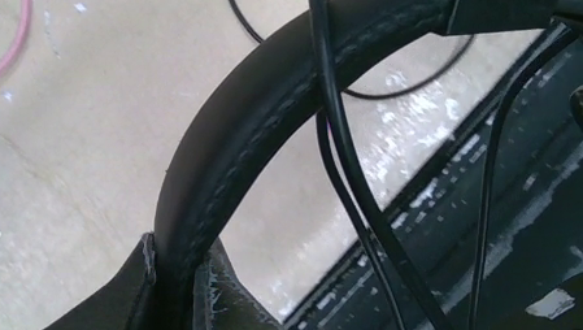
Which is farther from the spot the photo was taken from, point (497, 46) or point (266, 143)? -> Point (497, 46).
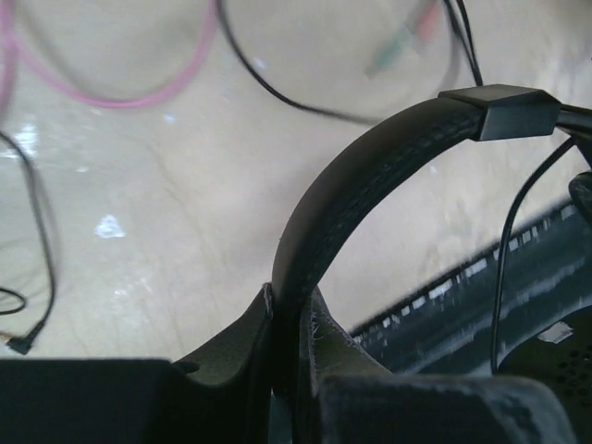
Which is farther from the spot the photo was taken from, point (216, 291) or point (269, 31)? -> Point (216, 291).
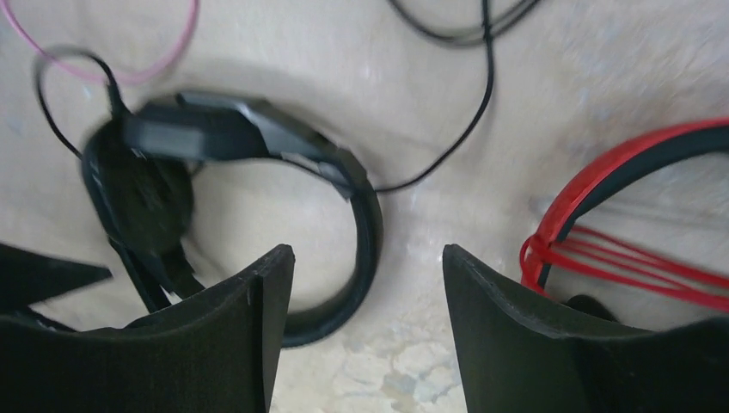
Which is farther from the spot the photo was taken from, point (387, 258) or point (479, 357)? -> Point (387, 258).
